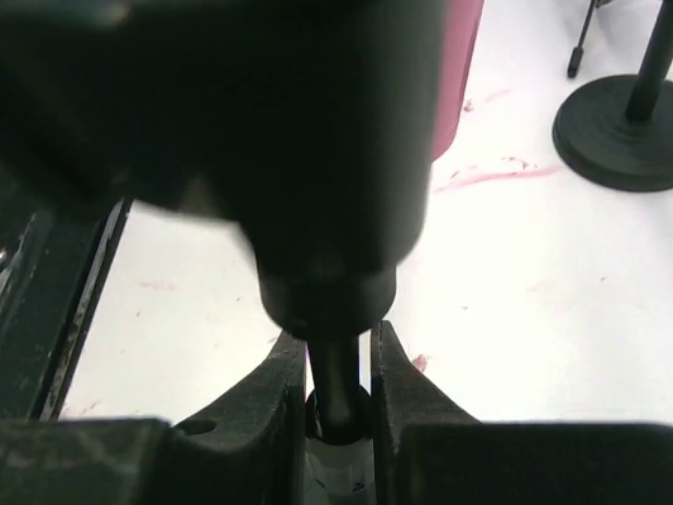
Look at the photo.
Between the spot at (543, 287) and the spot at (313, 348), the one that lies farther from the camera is the spot at (543, 287).
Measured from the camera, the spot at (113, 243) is 41.1 centimetres away.
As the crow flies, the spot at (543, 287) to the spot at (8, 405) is 36.4 centimetres.
